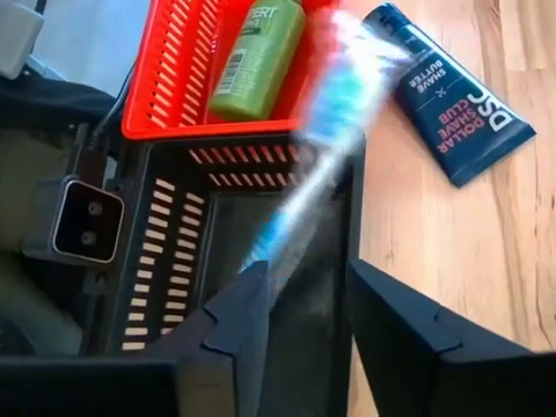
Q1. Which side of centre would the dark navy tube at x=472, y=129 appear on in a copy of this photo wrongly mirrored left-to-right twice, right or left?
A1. right

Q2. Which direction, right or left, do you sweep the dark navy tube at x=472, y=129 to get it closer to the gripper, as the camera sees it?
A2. left

